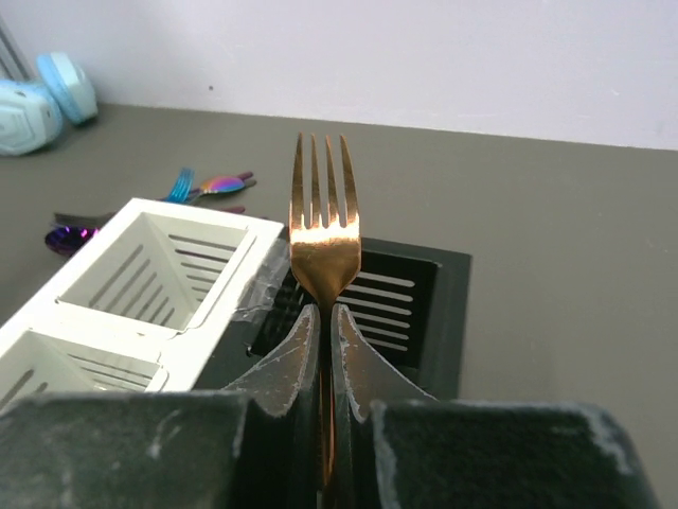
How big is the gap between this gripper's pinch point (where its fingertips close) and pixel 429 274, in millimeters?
90

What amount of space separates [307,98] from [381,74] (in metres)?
0.11

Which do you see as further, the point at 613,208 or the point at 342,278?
the point at 613,208

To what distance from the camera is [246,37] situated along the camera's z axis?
1.817 ft

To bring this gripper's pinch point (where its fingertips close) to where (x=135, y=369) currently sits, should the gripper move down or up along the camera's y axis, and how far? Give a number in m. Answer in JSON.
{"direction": "down", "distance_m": 0.032}

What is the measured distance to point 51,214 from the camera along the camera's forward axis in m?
0.48

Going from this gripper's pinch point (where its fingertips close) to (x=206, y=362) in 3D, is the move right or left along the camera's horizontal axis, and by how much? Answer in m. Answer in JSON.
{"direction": "left", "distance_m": 0.055}

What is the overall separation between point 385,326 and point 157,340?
0.14 m

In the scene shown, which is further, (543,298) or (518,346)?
(543,298)

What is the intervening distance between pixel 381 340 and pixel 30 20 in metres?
0.73

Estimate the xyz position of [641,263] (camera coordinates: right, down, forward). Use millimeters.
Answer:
(280, 5, 380)

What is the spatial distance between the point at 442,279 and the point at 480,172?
33.1cm

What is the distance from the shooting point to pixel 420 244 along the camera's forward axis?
41.2 centimetres

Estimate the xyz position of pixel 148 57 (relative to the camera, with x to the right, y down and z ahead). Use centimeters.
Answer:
(-28.4, -29.8, 61.3)

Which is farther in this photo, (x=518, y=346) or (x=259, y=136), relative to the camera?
(x=259, y=136)

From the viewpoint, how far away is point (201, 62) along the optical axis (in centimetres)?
59.5

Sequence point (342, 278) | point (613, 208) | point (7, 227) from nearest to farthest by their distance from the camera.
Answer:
point (342, 278) < point (613, 208) < point (7, 227)

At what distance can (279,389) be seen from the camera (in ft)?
0.25

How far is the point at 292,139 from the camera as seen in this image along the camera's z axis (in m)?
0.57

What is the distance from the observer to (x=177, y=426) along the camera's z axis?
1.25 inches

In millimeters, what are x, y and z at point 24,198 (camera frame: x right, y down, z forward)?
(-385, -72, 503)

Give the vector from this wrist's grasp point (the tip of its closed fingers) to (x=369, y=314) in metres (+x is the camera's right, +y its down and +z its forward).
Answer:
(0.023, 0.015, 0.113)

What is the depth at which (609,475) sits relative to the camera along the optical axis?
0.03 metres

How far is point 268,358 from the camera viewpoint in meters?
0.10

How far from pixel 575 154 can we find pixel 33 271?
62.6 centimetres

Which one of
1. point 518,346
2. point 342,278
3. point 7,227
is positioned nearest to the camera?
point 342,278

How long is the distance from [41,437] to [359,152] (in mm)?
534
